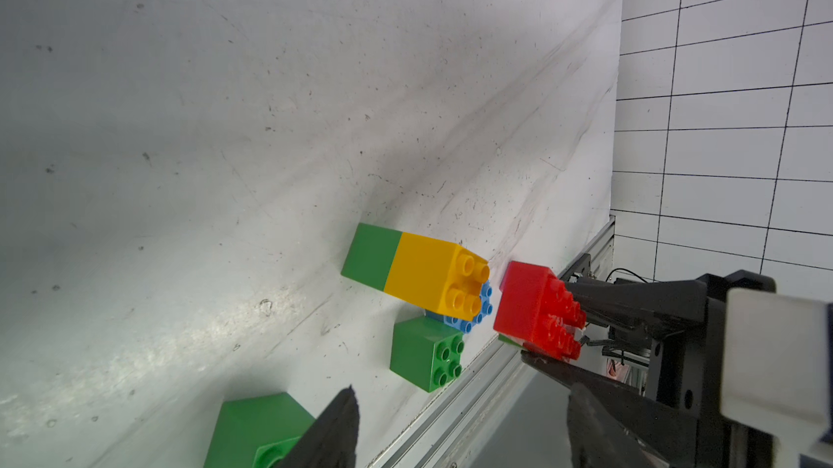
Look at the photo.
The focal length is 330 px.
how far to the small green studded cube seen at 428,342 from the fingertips My estimate: 12.8 cm.
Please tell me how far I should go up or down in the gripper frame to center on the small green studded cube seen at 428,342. Go 8.2 cm down.
